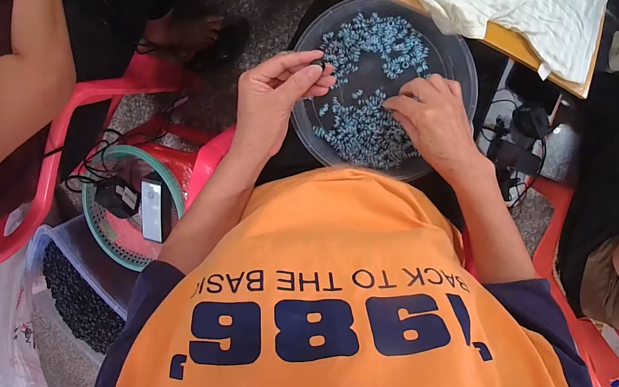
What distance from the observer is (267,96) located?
12.77 inches

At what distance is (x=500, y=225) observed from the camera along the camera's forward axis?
0.352 m

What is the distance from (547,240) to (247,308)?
778mm

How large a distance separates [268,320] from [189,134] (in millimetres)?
784

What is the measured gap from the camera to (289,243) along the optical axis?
28.4cm

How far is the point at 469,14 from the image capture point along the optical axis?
1.068 ft

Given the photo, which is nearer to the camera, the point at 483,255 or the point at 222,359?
the point at 222,359

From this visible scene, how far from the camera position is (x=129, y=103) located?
2.869 ft

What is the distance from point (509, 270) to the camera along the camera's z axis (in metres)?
0.355

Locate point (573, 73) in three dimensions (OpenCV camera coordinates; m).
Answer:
(0.378, -0.169, 0.349)

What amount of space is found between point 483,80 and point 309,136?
476 millimetres

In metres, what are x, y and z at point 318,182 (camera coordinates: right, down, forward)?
(0.011, -0.012, 0.377)

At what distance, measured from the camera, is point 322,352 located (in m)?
0.198

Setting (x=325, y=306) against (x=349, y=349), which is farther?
(x=325, y=306)

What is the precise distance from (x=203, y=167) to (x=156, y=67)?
1.446ft

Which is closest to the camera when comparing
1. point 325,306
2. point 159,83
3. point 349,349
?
point 349,349

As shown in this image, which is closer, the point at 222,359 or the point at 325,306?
the point at 222,359

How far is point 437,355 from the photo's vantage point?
19.3cm

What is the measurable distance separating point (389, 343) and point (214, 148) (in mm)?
318

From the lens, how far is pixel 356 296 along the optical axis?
23.7 cm

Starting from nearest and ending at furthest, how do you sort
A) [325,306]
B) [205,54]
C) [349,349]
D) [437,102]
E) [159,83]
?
[349,349] → [325,306] → [437,102] → [159,83] → [205,54]

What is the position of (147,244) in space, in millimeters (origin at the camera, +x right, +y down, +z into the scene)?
(-369, 121, 682)

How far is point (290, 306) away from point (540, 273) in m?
0.745
